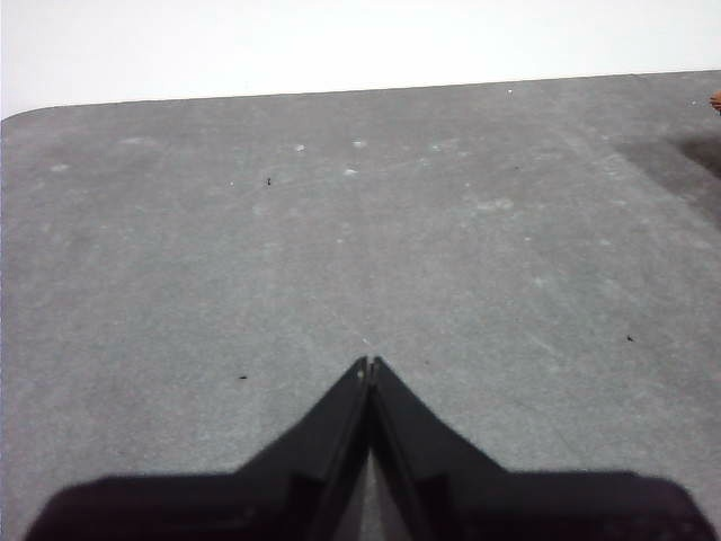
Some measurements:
Estimate the camera's range to the spot at <702, 477>. 22.1 centimetres
Need depth of the spot at <665, 221> from the camera. 40.0 centimetres
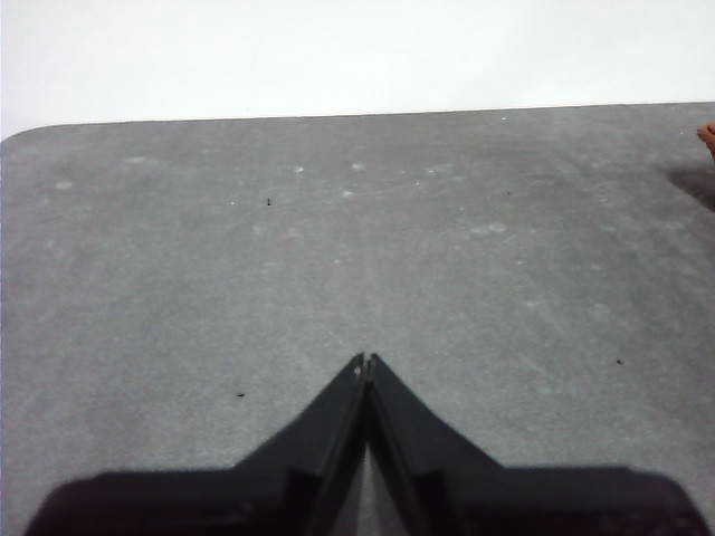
Estimate the camera's range to the spot at <425, 37>. 69.0 centimetres
Need depth of the spot at <469, 132> from the camera. 65.7 centimetres
